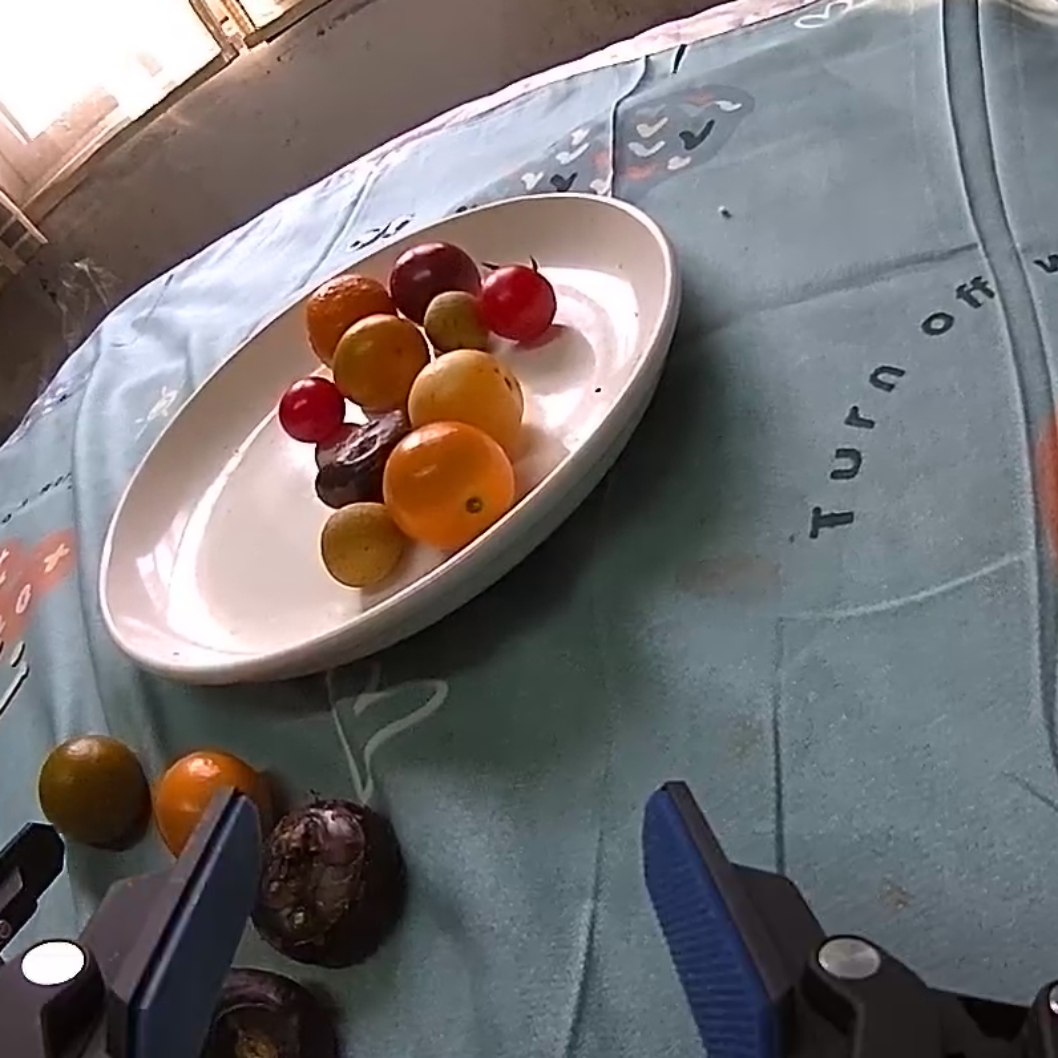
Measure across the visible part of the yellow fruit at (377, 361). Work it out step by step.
Real span: about 3.9 cm
Endpoints: (354, 402), (403, 317)
Span in pixels = sqrt((403 - 354)^2 + (402 - 317)^2) = 98 px
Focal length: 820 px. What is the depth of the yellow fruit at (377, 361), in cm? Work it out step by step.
Depth = focal length * real span / span in pixels = 820 * 3.9 / 98 = 32.6 cm
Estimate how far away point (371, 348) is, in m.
0.309
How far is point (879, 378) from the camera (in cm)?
19.4
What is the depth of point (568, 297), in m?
0.309
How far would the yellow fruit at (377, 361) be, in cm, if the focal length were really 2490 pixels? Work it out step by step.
Depth = focal length * real span / span in pixels = 2490 * 3.9 / 98 = 99.1 cm
